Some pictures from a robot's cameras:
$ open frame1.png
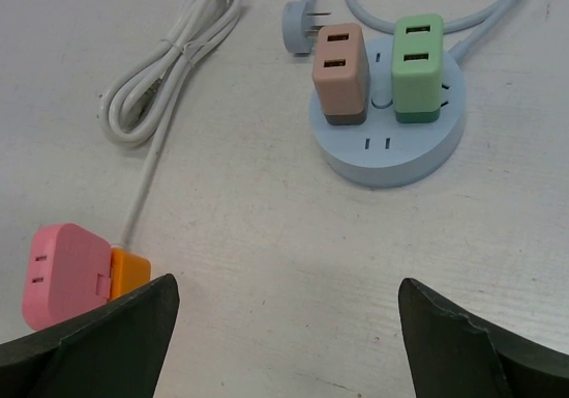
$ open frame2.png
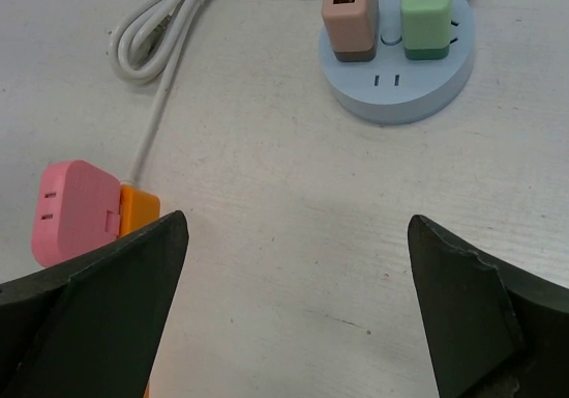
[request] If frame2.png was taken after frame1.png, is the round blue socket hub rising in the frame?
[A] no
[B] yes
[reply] B
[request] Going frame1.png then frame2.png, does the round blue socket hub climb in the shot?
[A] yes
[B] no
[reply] A
